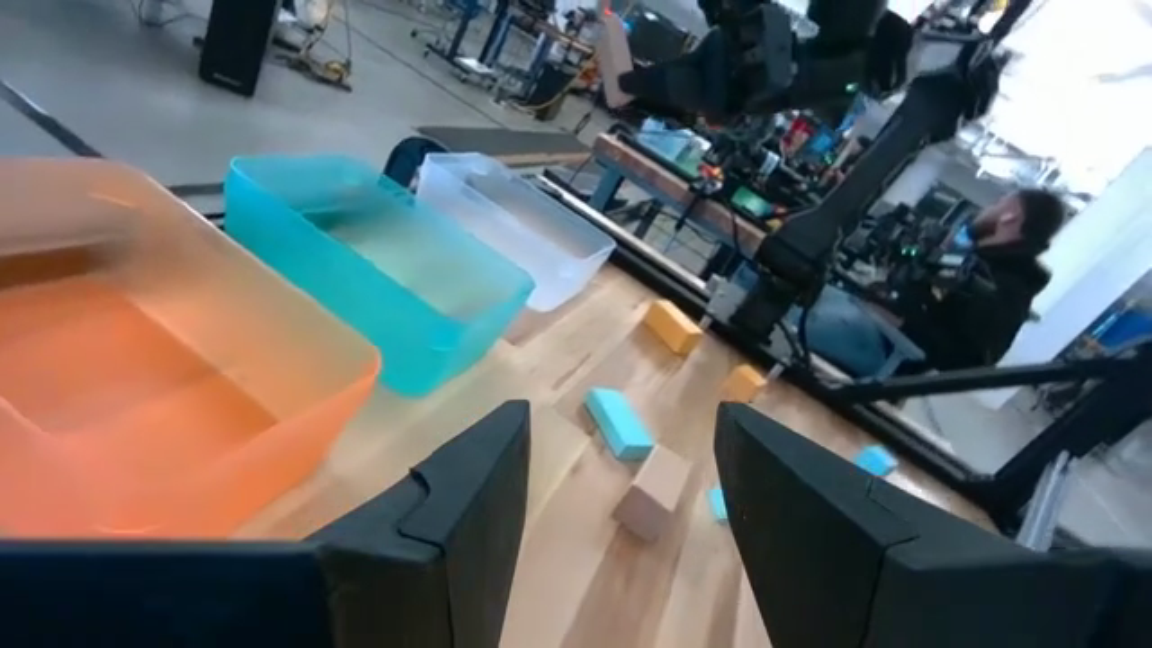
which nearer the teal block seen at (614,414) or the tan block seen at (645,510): the tan block
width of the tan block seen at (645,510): 0.030 m
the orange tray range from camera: 0.288 m
